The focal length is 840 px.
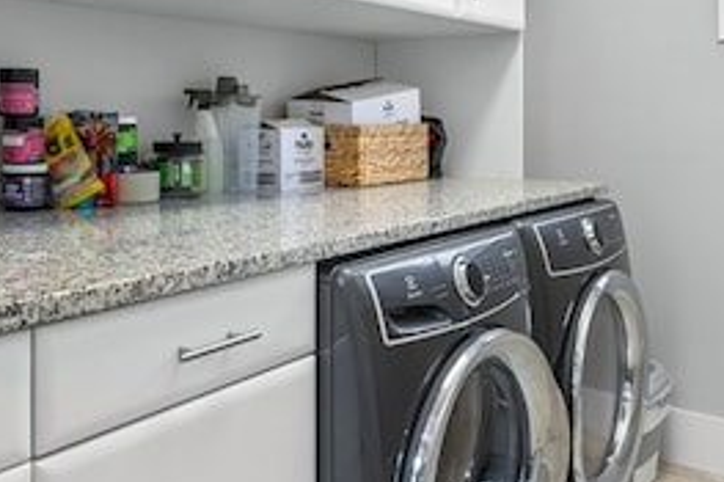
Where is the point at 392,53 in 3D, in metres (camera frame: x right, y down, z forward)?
(0.09, -0.61, 2.71)

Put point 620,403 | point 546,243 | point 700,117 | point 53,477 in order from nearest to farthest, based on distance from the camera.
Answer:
point 53,477, point 546,243, point 620,403, point 700,117

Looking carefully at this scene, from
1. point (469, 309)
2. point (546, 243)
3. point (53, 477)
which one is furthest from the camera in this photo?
point (546, 243)

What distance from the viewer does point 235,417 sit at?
1.10m

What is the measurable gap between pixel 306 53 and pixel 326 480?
56.7 inches

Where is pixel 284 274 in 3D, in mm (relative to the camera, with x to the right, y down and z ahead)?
(-112, 42, 1184)

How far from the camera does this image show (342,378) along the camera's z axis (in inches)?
49.5

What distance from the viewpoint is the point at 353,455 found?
49.9 inches

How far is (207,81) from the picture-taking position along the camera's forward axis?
81.2 inches

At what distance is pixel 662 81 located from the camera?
2777 millimetres

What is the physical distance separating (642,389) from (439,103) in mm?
987

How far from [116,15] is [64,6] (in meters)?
0.14

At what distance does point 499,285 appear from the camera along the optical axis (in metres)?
1.55

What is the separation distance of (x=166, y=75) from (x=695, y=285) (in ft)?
5.90

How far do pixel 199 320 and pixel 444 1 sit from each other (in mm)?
1328

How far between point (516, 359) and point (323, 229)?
43 centimetres

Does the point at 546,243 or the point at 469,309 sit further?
the point at 546,243

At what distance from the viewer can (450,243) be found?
1488 mm

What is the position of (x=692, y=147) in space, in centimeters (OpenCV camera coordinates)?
(101, -31, 276)

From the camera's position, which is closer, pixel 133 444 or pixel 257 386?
pixel 133 444

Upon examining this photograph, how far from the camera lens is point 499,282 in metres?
1.55

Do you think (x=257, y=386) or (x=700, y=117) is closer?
(x=257, y=386)

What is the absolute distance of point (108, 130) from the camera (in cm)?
171
